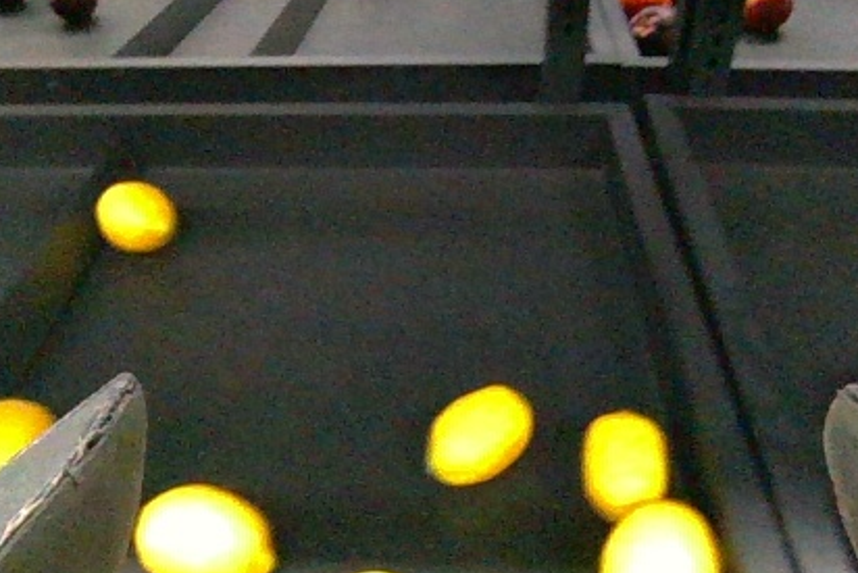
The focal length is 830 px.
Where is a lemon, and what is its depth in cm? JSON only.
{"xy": [484, 428], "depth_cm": 57.6}
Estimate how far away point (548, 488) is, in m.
0.574
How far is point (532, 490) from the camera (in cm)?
57.5
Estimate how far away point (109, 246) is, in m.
0.834
